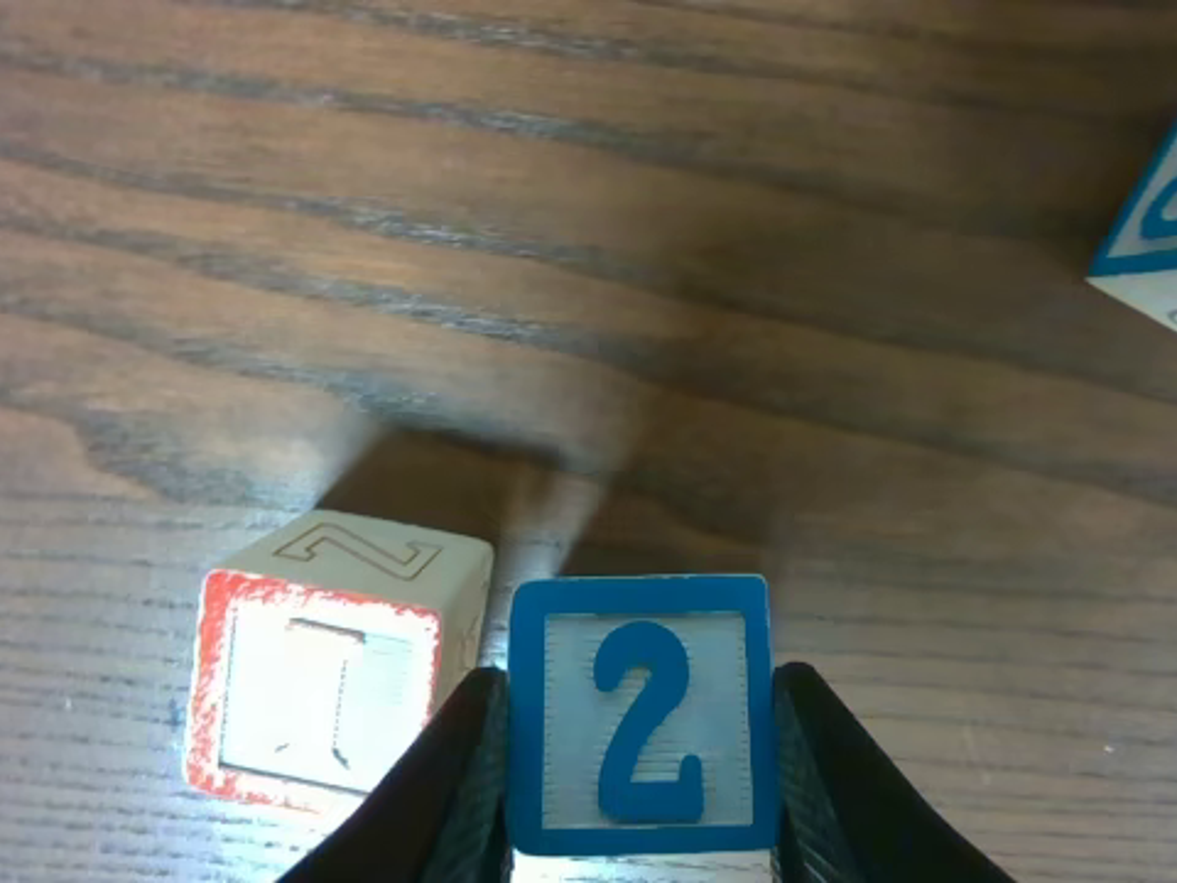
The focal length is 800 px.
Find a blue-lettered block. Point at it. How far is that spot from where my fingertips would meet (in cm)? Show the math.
Where the fingertips would meet: pixel (628, 730), depth ≈ 9.5 cm
Blue-lettered block: pixel (641, 663), depth ≈ 8.8 cm
Ahead = object depth − fingertip depth = 8.8 − 9.5 = -0.7 cm
Right of the fingertips ≈ 0.1 cm
Down from the fingertips ≈ -1.0 cm
Straight-line distance = √(ahead² + right² + down²) = √((-0.7)² + 0.1² + (-1.0)²) = 1.2 cm
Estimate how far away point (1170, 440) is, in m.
0.12
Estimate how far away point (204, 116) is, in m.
0.12
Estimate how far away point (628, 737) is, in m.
0.09
